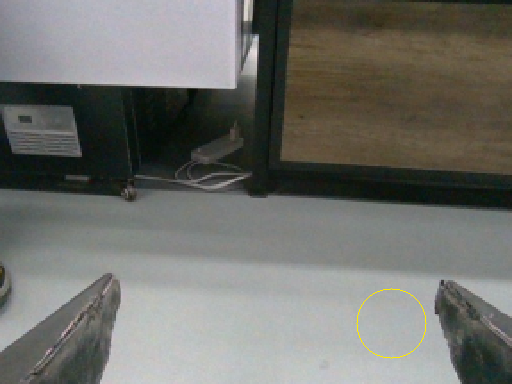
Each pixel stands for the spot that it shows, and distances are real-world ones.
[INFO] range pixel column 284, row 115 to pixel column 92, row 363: 99.7 centimetres.
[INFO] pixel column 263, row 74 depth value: 99.6 centimetres.
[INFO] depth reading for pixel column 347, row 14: 92.1 centimetres.
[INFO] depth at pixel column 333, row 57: 96.9 centimetres.
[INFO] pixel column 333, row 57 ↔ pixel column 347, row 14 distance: 9.6 centimetres.
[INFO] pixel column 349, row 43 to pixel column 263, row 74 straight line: 21.3 centimetres.
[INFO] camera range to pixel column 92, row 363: 8.3 centimetres.
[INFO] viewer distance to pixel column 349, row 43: 95.2 centimetres.
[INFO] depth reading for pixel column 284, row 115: 104.6 centimetres.
